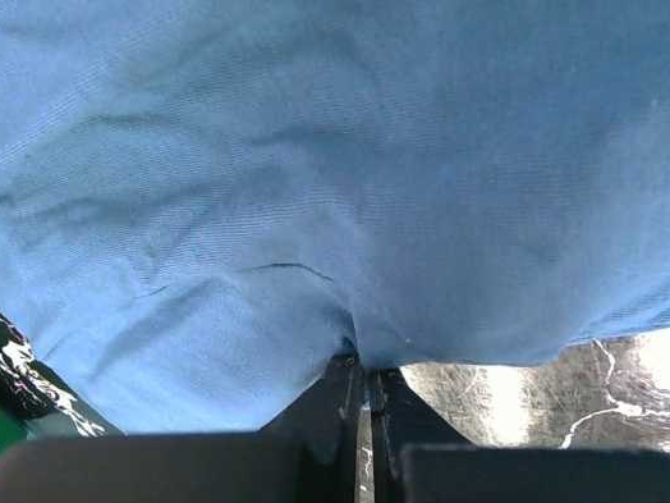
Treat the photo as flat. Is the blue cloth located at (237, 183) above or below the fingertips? Above.
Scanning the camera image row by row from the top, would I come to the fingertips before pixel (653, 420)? Yes.
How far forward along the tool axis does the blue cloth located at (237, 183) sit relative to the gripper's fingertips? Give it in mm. 20 mm.
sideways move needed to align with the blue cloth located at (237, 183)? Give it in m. 0.033 m to the left.
